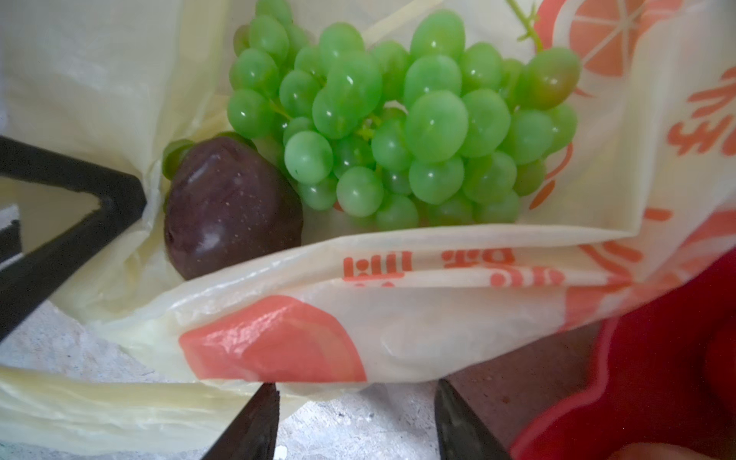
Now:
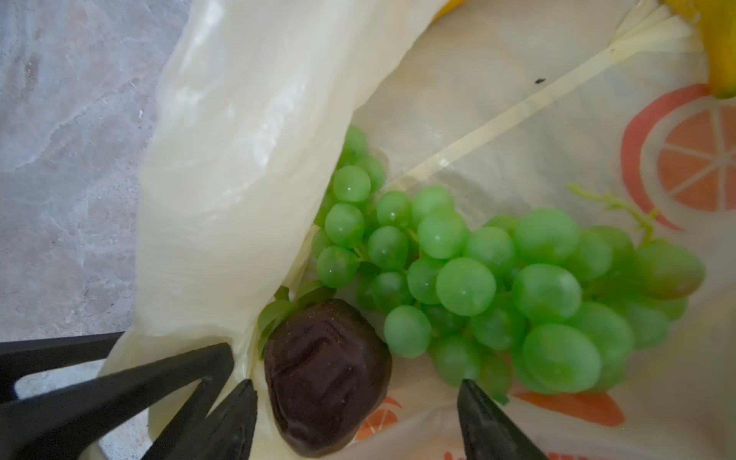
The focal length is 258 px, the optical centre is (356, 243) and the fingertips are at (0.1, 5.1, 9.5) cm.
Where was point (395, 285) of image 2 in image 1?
[303, 124]
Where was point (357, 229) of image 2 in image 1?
[269, 75]
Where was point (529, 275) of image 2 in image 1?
[412, 67]
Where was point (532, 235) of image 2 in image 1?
[420, 36]
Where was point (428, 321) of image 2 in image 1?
[331, 151]
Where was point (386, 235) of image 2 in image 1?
[296, 76]
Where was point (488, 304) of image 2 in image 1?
[375, 98]
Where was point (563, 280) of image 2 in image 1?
[440, 59]
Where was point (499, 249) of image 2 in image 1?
[391, 55]
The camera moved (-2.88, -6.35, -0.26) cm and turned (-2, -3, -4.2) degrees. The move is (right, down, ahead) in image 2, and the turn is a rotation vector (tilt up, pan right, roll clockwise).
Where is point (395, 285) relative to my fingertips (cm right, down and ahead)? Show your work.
Same point in image 1: (303, 124)
Lens distortion: small
With the camera's turn undone = (303, 124) rotated by (2, 3, 4.2) degrees = (325, 111)
Parallax in y = 111 - 285 = -174 px
Pixels from centre = 111 - 243 = -132 px
Depth = (focal length × move down - pixels from centre × move ahead) / parallax = (258 × (-6.35) - (-132) × (-0.26)) / (-174) = (-1638.3 - 34.32) / (-174) = -1672.62 / (-174) = 9.6 cm
Right of the camera = (x - centre x) × depth / focal length = (395 - 356) × 9.6 / 258 = 1.5 cm
Down from the camera = (y - centre y) × depth / focal length = (285 - 243) × 9.6 / 258 = 1.6 cm
From the fingertips = (right, down, depth) - fingertips = (1.5, 1.6, 9.6) - (0.1, 5.1, 9.5) = (1.4, -3.5, 0.1) cm
Between the fingers? no
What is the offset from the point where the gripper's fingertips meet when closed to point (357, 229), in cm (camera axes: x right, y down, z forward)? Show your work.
Same point in image 1: (269, 75)
Lens distortion: small
With the camera's turn undone = (269, 75) rotated by (2, 3, 4.2) degrees = (295, 59)
Parallax in y = 59 - 229 = -170 px
Pixels from centre = 59 - 243 = -184 px
Depth = (focal length × move down - pixels from centre × move ahead) / parallax = (258 × (-6.35) - (-184) × (-0.26)) / (-170) = (-1638.3 - 47.84) / (-170) = -1686.14 / (-170) = 9.9 cm
Right of the camera = (x - centre x) × depth / focal length = (357 - 356) × 9.9 / 258 = 0.0 cm
Down from the camera = (y - centre y) × depth / focal length = (229 - 243) × 9.9 / 258 = -0.5 cm
From the fingertips = (right, down, depth) - fingertips = (0.0, -0.5, 9.9) - (0.1, 5.1, 9.5) = (-0.1, -5.6, 0.4) cm
Between the fingers? no
